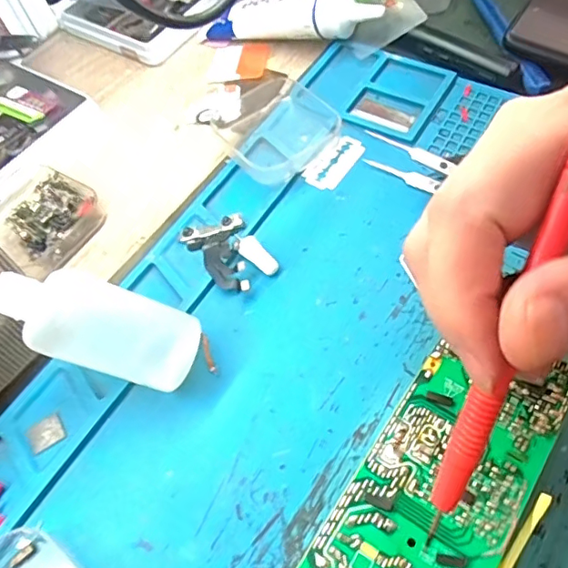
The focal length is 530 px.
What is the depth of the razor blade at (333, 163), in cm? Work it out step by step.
Edges: (311, 185), (358, 139)
Actual size ≈ 3.8 cm
Size in the image = √((358 - 311)² + (185 - 139)²) = 66 px
Depth = focal length · actual size / size in the image = 530 · 3.8 / 66 = 30.5 cm
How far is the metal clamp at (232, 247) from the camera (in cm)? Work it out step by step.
Edges: (192, 226), (244, 292)
Actual size ≈ 4.4 cm
Size in the image = √((244 - 192)² + (292 - 226)²) = 84 px
Depth = focal length · actual size / size in the image = 530 · 4.4 / 84 = 27.8 cm
